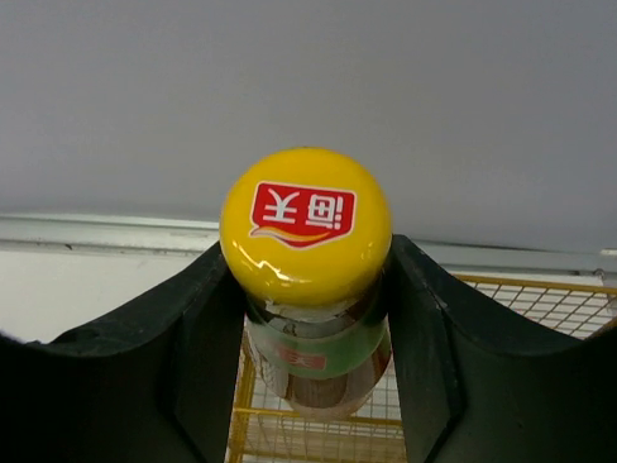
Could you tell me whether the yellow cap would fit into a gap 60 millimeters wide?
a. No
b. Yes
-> b
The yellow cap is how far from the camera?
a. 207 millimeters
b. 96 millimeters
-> b
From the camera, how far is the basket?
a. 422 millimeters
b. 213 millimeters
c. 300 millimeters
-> a
